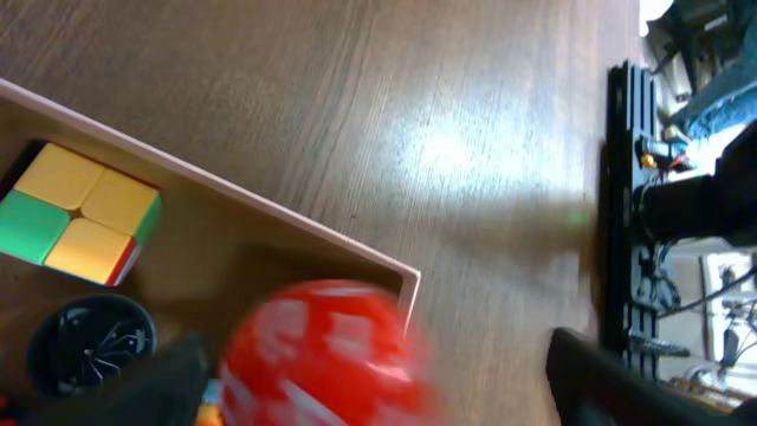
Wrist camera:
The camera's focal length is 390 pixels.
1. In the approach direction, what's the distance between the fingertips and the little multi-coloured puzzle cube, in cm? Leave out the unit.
8.5
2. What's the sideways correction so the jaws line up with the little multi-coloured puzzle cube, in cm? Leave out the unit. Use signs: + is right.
-13.6
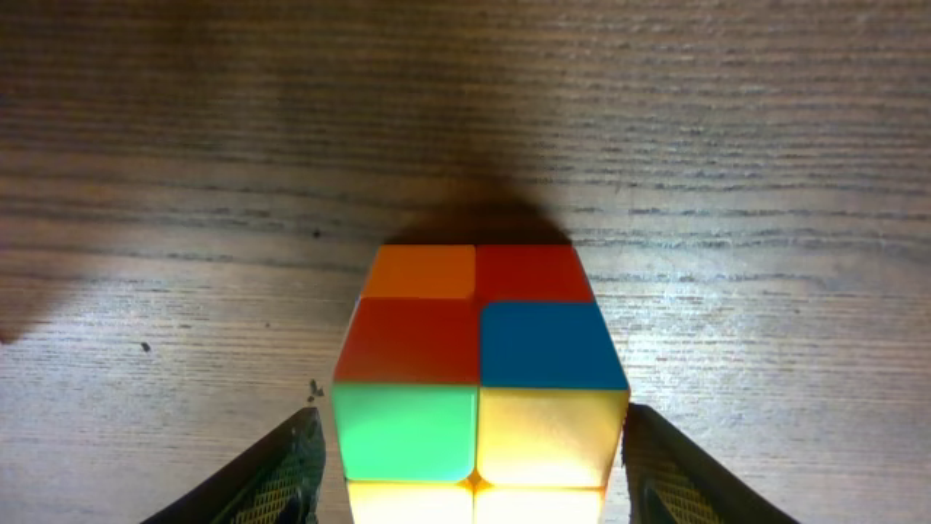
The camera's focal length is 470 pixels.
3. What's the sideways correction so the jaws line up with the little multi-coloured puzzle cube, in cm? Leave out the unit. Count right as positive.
0.4
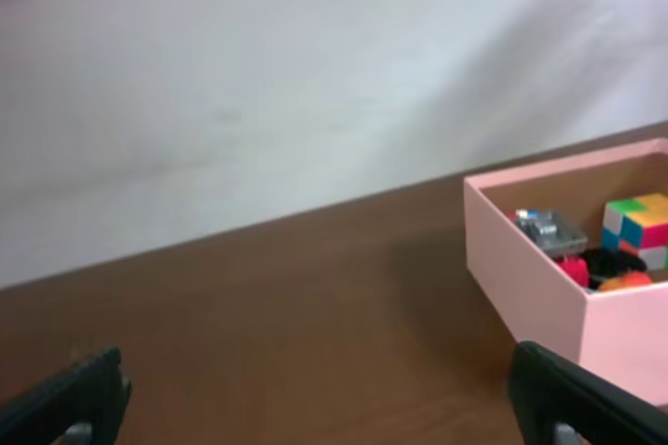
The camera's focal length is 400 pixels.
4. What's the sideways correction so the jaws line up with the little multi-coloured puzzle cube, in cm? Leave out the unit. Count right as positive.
28.4
